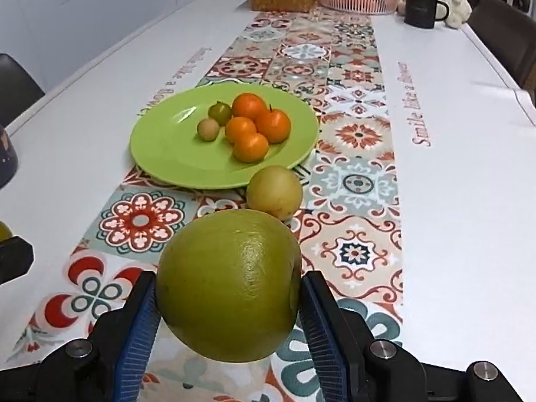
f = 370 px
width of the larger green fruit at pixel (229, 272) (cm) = 4.2
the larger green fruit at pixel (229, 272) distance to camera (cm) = 9.5
